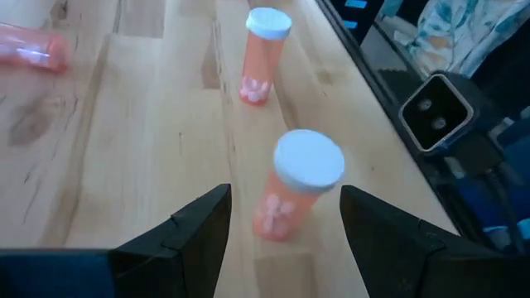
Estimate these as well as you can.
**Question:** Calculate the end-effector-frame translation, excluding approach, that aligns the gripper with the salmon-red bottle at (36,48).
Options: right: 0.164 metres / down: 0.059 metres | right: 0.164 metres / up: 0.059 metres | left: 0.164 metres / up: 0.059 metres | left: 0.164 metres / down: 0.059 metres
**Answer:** left: 0.164 metres / up: 0.059 metres

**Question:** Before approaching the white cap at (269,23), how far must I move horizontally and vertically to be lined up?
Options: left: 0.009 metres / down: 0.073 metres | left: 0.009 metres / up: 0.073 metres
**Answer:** left: 0.009 metres / up: 0.073 metres

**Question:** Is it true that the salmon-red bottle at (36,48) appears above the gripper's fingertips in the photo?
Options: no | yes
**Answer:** yes

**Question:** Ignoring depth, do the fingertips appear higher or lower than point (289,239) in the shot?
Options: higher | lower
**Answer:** higher

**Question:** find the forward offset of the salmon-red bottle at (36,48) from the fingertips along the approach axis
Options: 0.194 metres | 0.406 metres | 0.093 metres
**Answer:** 0.093 metres

